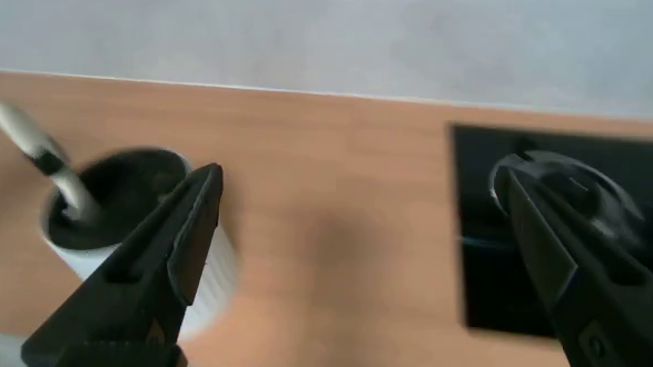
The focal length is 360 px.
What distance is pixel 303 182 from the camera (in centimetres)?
67.4

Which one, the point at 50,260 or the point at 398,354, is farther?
the point at 50,260

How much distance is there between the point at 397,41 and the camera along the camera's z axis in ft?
2.185

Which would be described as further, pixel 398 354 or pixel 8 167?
pixel 8 167

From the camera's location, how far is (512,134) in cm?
67.8

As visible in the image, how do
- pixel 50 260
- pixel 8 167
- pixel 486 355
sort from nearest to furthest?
1. pixel 486 355
2. pixel 50 260
3. pixel 8 167

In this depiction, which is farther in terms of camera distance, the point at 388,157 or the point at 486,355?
the point at 388,157

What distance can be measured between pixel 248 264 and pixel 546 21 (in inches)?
24.86

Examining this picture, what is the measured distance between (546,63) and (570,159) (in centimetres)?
17.9

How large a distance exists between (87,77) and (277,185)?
0.571 metres

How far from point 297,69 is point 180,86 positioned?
290 millimetres

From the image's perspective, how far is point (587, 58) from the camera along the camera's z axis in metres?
0.627

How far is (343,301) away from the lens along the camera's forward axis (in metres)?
0.504

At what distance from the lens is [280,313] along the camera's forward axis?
1.634 ft

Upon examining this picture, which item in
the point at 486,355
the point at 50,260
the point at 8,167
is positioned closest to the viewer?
the point at 486,355

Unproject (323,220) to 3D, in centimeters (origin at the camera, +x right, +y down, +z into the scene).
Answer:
(-0.5, 6.3, 60.8)

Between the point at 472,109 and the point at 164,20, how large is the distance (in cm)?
64.2

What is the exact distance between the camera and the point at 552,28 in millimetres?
603

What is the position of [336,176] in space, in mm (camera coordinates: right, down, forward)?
(19, -13, 679)

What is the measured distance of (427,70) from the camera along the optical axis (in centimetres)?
69.6

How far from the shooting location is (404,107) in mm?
741

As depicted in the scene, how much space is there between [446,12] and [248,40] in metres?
0.374

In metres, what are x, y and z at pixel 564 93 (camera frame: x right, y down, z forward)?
(0.457, -0.172, 0.681)
